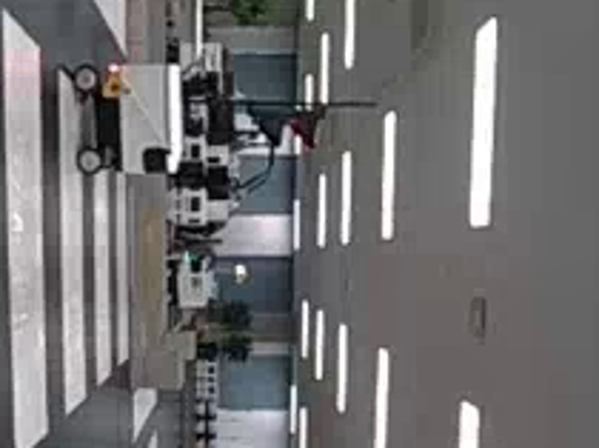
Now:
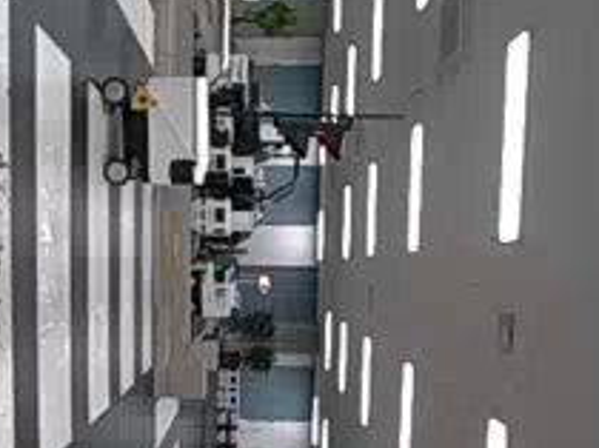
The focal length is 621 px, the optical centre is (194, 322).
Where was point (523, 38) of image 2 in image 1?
[491, 25]
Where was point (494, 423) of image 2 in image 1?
[467, 407]
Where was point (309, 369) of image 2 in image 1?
[286, 358]
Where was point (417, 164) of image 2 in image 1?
[391, 151]
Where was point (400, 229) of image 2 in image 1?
[374, 217]
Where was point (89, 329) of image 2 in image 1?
[64, 320]
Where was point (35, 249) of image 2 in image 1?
[7, 239]
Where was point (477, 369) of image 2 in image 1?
[450, 354]
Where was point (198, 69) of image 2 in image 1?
[171, 58]
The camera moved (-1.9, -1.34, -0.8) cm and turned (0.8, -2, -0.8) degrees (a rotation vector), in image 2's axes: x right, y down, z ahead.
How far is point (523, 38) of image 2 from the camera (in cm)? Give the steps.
Match in image 1: (491, 25)
Lens distortion: small
Without the rotation = (491, 25) rotated by (-0.8, 2, 0.8) degrees = (520, 35)
Shift in x = 520 - 523 = -3 px, too small to triangulate
Depth by eye ~ 374.1 cm
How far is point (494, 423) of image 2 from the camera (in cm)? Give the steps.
Match in image 1: (467, 407)
Lens distortion: small
Without the rotation = (467, 407) rotated by (-0.8, 2, 0.8) degrees = (493, 421)
Shift in y = 421 - 423 = -2 px, too small to triangulate
Depth by eye ~ 406.1 cm
